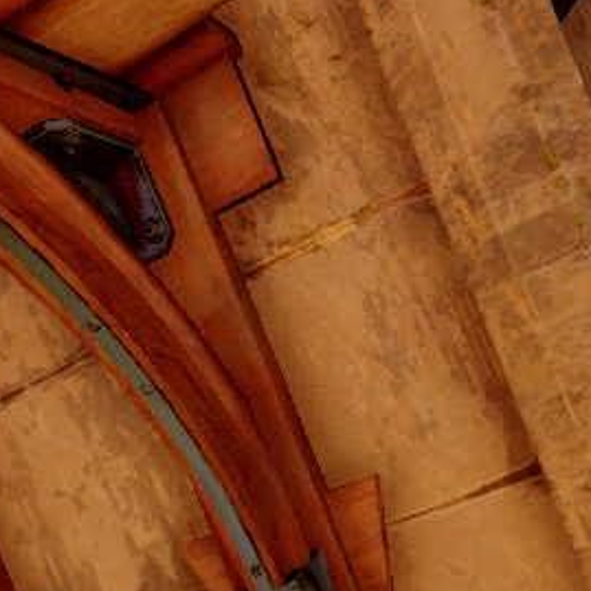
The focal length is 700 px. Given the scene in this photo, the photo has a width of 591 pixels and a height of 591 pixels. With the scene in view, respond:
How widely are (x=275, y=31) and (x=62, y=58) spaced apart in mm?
465

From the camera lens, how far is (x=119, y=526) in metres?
1.94

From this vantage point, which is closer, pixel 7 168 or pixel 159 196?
pixel 7 168

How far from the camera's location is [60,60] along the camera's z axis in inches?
63.2

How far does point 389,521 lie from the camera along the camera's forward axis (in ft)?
5.27

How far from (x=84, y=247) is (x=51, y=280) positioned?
0.29ft

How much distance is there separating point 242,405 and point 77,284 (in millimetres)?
432

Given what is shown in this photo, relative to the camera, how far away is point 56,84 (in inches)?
64.7

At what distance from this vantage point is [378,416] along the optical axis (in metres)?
1.63

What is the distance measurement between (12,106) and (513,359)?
109 cm

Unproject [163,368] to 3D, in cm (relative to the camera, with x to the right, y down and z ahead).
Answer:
(-27, 17, 159)

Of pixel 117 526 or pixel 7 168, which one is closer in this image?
pixel 7 168

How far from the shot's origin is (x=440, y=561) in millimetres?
1546

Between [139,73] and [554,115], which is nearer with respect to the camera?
[554,115]

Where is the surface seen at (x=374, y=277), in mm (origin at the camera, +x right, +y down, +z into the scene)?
(192, -32, 1655)

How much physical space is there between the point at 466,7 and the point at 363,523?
1118mm

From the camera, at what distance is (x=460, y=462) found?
1540mm

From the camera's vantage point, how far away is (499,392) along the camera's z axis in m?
1.51

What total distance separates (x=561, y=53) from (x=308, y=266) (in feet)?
2.32

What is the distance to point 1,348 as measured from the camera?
6.95 feet

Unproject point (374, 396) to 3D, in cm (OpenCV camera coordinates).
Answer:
(19, 24, 164)

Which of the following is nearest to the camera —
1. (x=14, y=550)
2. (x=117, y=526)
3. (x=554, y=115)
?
(x=554, y=115)

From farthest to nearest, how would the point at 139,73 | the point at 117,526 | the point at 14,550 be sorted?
the point at 14,550, the point at 117,526, the point at 139,73
